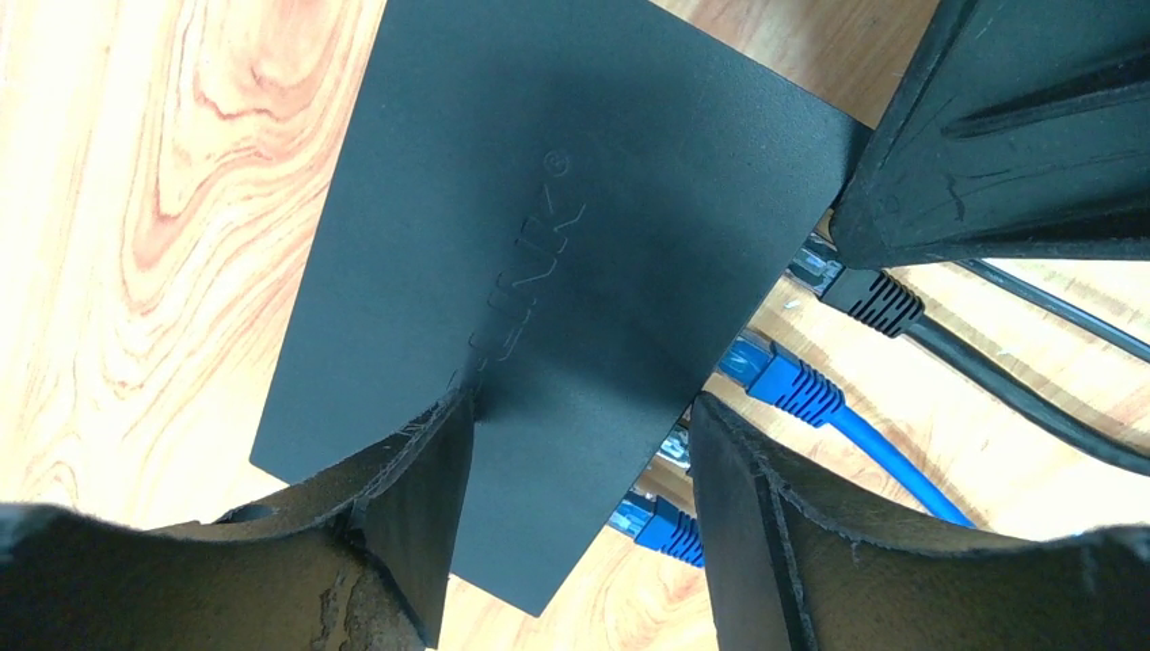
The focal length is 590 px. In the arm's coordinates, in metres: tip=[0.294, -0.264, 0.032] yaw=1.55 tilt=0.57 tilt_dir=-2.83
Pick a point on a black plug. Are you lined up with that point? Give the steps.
Black plug: at (874, 303)
Where the gripper would land: (580, 399)
Error right in the picture ≈ 0.066 m
Error up in the picture ≈ 0.028 m
Picture right, in the arm's axes = (cos(yaw), sin(yaw)) = (cos(1.55), sin(1.55)) = (0.021, 1.000)
Picture up, in the arm's axes = (-sin(yaw), cos(yaw)) = (-1.000, 0.021)
Move = error right · picture right + error up · picture up = 0.066 · (0.021, 1.000) + 0.028 · (-1.000, 0.021) = (-0.027, 0.067) m
Target = tip + move = (0.294, -0.264) + (-0.027, 0.067) = (0.267, -0.197) m
Distance to move = √((-0.027)² + 0.067²) = 0.072 m
Lined up (within 0.02 m)? 0.072 ≥ 0.02, so no
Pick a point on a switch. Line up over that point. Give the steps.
Switch: at (543, 204)
Where the gripper would land: (580, 399)
Error right in the picture ≈ -0.008 m
Error up in the picture ≈ 0.050 m
Picture right, in the arm's axes = (cos(yaw), sin(yaw)) = (cos(1.55), sin(1.55)) = (0.021, 1.000)
Picture up, in the arm's axes = (-sin(yaw), cos(yaw)) = (-1.000, 0.021)
Move = error right · picture right + error up · picture up = -0.008 · (0.021, 1.000) + 0.050 · (-1.000, 0.021) = (-0.050, -0.007) m
Target = tip + move = (0.294, -0.264) + (-0.050, -0.007) = (0.244, -0.271) m
Distance to move = √((-0.050)² + (-0.007)²) = 0.050 m
Lined up before moving (within 0.02 m)? 0.050 ≥ 0.02, so no
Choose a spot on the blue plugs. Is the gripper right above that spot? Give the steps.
Blue plugs: at (787, 384)
Where the gripper would land: (580, 399)
Error right in the picture ≈ 0.050 m
Error up in the picture ≈ 0.007 m
Picture right, in the arm's axes = (cos(yaw), sin(yaw)) = (cos(1.55), sin(1.55)) = (0.021, 1.000)
Picture up, in the arm's axes = (-sin(yaw), cos(yaw)) = (-1.000, 0.021)
Move = error right · picture right + error up · picture up = 0.050 · (0.021, 1.000) + 0.007 · (-1.000, 0.021) = (-0.006, 0.050) m
Target = tip + move = (0.294, -0.264) + (-0.006, 0.050) = (0.288, -0.214) m
Distance to move = √((-0.006)² + 0.050²) = 0.050 m
Lined up (within 0.02 m)? 0.050 ≥ 0.02, so no
